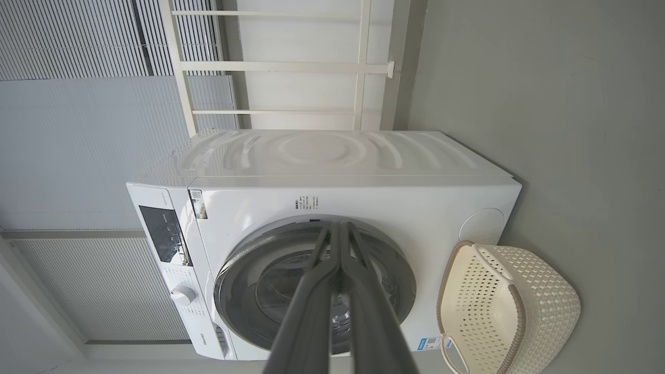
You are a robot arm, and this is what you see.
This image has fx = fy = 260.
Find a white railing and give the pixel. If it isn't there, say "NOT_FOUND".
(281, 66)
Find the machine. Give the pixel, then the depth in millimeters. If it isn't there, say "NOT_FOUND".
(363, 197), 479 mm
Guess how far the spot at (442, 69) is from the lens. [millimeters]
837 mm
